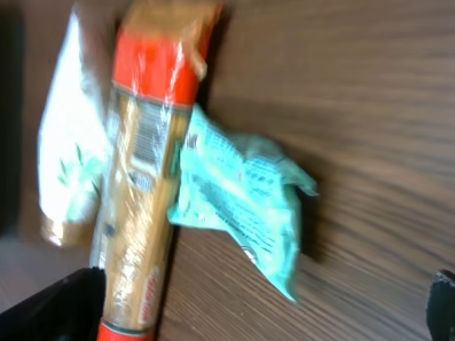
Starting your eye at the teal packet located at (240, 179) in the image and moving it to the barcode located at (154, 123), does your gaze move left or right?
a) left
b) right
a) left
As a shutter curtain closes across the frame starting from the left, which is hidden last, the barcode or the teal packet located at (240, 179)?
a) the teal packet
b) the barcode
a) the teal packet
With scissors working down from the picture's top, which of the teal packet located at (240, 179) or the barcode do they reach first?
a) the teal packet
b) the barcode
b) the barcode
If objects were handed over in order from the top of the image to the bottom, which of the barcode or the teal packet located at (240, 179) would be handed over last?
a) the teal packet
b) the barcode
a) the teal packet
